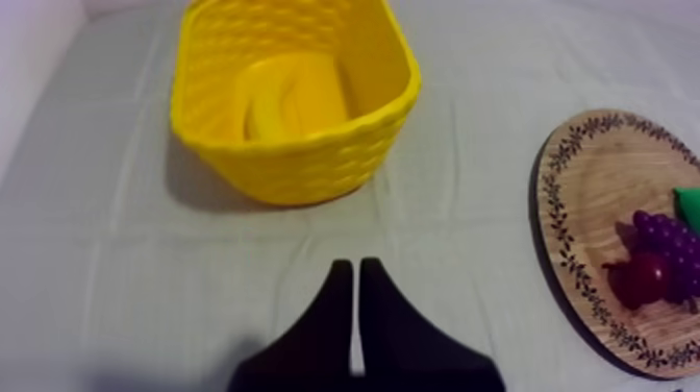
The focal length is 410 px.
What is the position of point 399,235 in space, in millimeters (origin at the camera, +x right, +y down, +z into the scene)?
(44, 32, 350)

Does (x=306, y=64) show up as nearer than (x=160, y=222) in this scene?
No

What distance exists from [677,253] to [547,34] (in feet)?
1.26

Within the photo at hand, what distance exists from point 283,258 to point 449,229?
0.15m

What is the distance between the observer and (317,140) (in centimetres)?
25.8

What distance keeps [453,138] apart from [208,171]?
0.25m

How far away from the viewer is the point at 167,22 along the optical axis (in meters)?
0.51

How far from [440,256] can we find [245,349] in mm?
180

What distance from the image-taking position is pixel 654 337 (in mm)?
286

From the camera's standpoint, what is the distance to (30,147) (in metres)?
0.39

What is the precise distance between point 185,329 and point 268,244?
103 mm

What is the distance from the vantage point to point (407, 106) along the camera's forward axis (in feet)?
0.93

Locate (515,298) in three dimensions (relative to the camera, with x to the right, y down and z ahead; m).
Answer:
(0.142, 0.086, 0.319)

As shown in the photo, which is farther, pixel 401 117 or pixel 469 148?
pixel 469 148

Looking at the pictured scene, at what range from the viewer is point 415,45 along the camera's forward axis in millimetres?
495

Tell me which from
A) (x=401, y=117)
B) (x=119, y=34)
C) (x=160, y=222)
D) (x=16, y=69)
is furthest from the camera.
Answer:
(x=119, y=34)

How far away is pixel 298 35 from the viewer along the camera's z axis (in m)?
0.43

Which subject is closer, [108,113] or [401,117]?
[401,117]

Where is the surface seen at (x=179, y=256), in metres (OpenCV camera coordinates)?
(-0.150, 0.051, 0.331)

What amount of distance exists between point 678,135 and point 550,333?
390 mm

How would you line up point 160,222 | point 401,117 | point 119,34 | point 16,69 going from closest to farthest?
point 401,117 < point 160,222 < point 16,69 < point 119,34

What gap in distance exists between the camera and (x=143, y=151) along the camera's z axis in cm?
38.9

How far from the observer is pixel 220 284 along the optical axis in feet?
1.05
